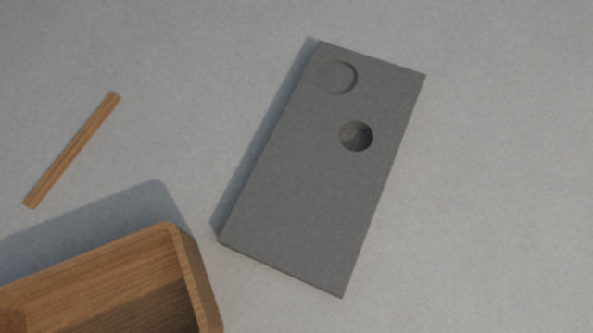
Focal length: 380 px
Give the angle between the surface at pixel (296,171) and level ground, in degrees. roughly 0°
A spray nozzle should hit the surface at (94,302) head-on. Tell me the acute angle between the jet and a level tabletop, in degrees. roughly 90°
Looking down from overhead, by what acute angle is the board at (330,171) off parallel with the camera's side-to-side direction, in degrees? roughly 66°
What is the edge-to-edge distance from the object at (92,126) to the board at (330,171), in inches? roughly 5.4 inches
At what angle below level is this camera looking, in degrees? roughly 68°
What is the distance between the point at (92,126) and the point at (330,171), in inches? roughly 7.7 inches
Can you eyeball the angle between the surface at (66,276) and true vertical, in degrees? roughly 0°
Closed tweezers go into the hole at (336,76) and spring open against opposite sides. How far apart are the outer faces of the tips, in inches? roughly 1.3 inches
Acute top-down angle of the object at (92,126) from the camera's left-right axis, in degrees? roughly 63°
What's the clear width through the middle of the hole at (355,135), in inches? roughly 1.0 inches
